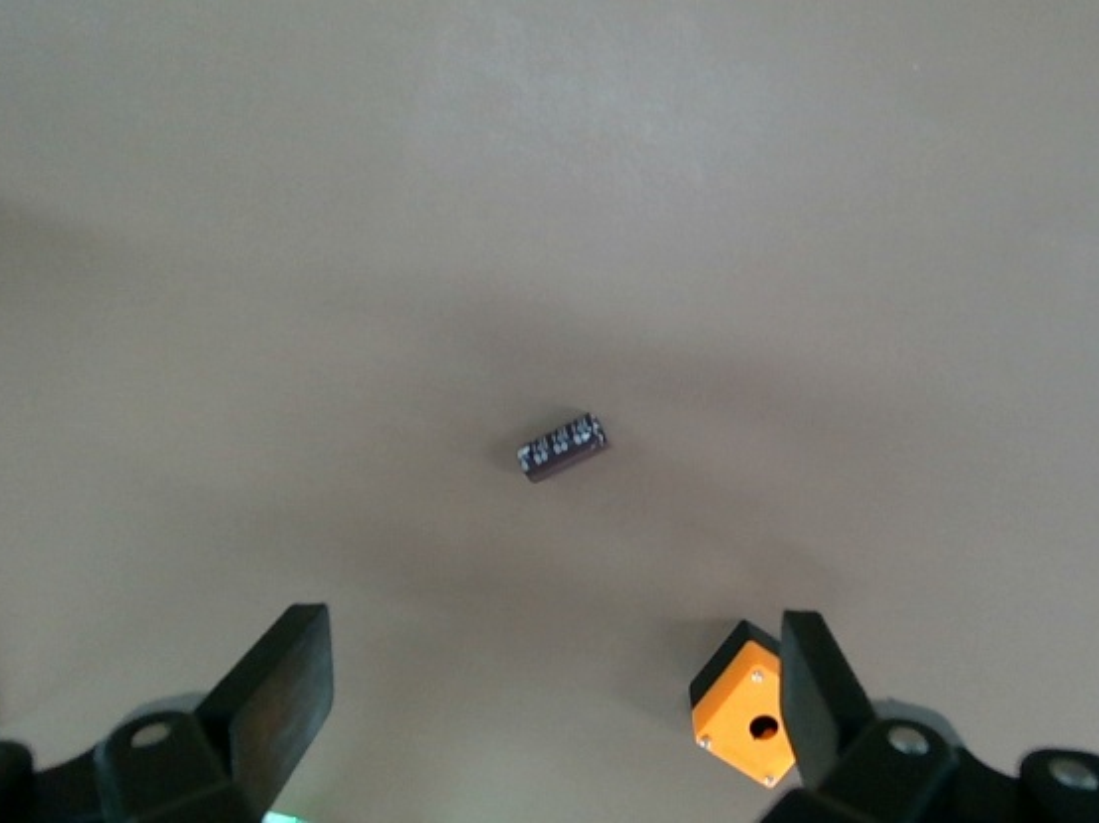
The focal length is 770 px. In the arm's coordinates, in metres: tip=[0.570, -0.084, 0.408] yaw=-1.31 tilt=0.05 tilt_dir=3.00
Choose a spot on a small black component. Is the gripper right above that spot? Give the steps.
Small black component: at (576, 441)
Going straight down, the gripper lands at: (604, 342)
Error right in the image ≈ -0.021 m
Error up in the image ≈ -0.069 m
Image right, in the arm's axes = (cos(yaw), sin(yaw)) = (cos(-1.31), sin(-1.31)) = (0.258, -0.966)
Image up, in the arm's axes = (-sin(yaw), cos(yaw)) = (0.966, 0.258)
Move = error right × image right + error up × image up = -0.021 × (0.258, -0.966) + (-0.069) × (0.966, 0.258) = (-0.072, 0.002) m
Target = tip + move = (0.570, -0.084) + (-0.072, 0.002) = (0.498, -0.082) m
Length of the move = √((-0.072)² + 0.002²) = 0.072 m
Lined up (within 0.02 m)? 0.072 ≥ 0.02, so no
